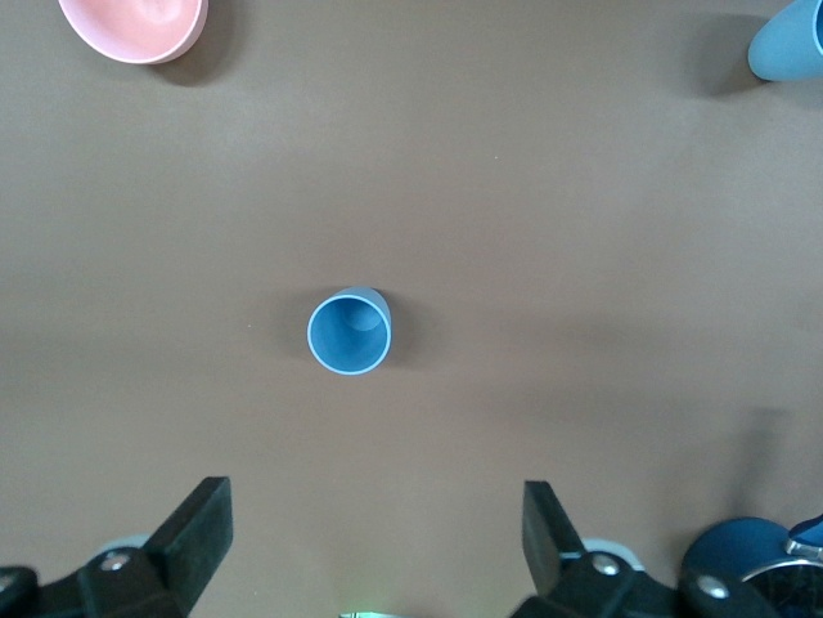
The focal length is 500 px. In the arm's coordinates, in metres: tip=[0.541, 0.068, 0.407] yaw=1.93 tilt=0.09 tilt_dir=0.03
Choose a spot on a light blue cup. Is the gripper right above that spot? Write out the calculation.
Light blue cup: pixel (350, 327)
Going straight down, the gripper lands at: (412, 289)
Offset right in the image ~ -0.072 m
Offset up in the image ~ -0.043 m
Image right, in the arm's axes = (cos(yaw), sin(yaw)) = (cos(1.93), sin(1.93)) = (-0.352, 0.936)
Image up, in the arm's axes = (-sin(yaw), cos(yaw)) = (-0.936, -0.352)
Move = offset right * image right + offset up * image up = -0.072 * (-0.352, 0.936) + (-0.043) * (-0.936, -0.352) = (0.066, -0.052) m
Target = tip + move = (0.541, 0.068) + (0.066, -0.052) = (0.607, 0.016) m
Distance to move = sqrt(0.066**2 + (-0.052)**2) = 0.084 m
Lined up (within 0.02 m)? 0.084 >= 0.02, so no
